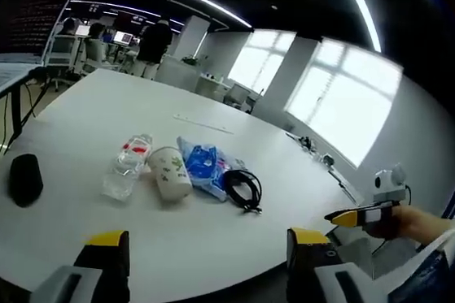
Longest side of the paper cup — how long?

3.9 in

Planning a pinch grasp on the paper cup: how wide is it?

2.2 in

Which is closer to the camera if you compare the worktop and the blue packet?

the worktop

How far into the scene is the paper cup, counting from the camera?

10.7 in

